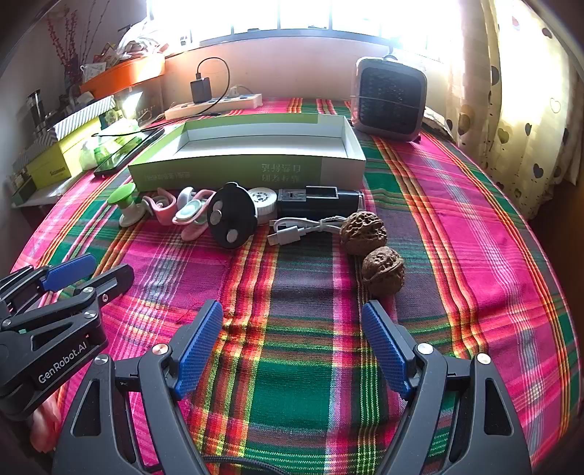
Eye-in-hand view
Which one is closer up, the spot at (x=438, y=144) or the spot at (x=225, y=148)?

the spot at (x=225, y=148)

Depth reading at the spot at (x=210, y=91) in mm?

approx. 456 mm

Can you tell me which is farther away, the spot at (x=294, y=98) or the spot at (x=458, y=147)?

the spot at (x=294, y=98)

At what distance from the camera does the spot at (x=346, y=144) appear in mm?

approx. 254 mm

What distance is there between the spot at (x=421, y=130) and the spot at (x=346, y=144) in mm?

approx. 287 mm

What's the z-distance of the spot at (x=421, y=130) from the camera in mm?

approx. 387 mm

